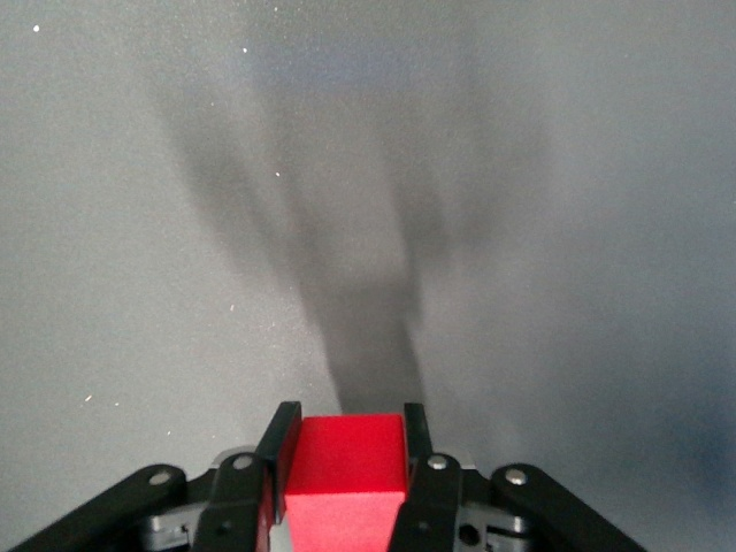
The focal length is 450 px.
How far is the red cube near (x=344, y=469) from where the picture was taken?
0.125 m.
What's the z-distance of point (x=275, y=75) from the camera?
0.162 m.
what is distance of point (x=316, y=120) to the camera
0.168 m.
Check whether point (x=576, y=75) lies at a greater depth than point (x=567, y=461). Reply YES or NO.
NO.
